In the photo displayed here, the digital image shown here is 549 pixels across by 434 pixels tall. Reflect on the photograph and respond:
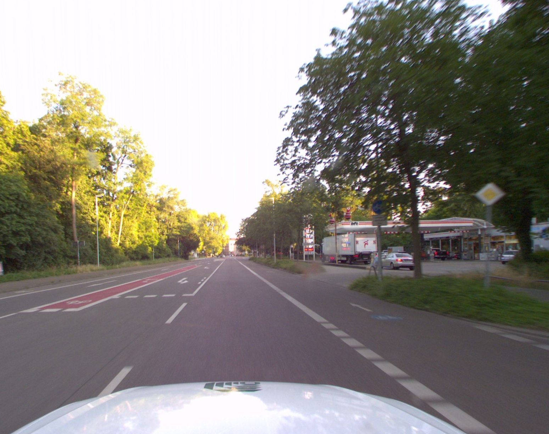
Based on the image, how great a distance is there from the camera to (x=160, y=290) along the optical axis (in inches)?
570

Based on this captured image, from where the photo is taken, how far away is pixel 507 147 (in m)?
11.1

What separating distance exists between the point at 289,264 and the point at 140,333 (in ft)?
86.2

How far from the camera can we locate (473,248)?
168ft

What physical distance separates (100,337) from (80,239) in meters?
36.8

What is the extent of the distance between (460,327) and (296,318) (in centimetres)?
327

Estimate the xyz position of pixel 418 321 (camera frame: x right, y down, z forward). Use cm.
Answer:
(311, 231, 796)

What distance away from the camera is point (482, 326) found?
7.45m

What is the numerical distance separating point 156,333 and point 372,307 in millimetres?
6101

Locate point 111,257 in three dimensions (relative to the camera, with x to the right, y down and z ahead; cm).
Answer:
(-2127, 506, 4158)

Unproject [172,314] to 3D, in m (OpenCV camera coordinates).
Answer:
(-2.69, 2.48, 8.42)

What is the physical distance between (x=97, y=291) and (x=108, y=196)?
34.3 meters

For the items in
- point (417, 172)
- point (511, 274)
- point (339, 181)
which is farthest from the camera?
point (511, 274)

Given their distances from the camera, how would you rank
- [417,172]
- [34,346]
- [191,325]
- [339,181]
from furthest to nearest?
[339,181], [417,172], [191,325], [34,346]

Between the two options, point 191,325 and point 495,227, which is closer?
point 191,325

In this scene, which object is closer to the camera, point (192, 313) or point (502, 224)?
point (192, 313)

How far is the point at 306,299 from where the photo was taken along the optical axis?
11588 millimetres

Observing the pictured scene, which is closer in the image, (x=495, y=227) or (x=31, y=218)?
(x=495, y=227)

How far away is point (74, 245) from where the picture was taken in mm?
32862

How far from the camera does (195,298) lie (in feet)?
37.1

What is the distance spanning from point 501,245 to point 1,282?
52.3 meters

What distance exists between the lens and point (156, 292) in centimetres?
1355

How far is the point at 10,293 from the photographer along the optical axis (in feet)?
49.5
